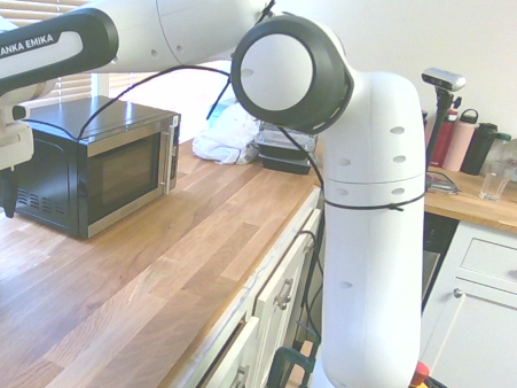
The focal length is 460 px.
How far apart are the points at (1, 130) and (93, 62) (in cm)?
30.8
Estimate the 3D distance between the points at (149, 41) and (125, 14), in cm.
3.8
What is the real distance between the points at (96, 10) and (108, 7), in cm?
1.3
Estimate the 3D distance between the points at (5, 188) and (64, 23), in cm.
39.7
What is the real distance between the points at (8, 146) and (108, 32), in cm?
35.7
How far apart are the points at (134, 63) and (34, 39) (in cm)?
11.1
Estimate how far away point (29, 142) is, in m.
0.802
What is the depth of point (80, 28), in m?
0.492
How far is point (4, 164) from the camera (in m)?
0.770
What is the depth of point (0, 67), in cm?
52.5
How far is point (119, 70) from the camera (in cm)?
53.9
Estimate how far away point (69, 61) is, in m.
0.507
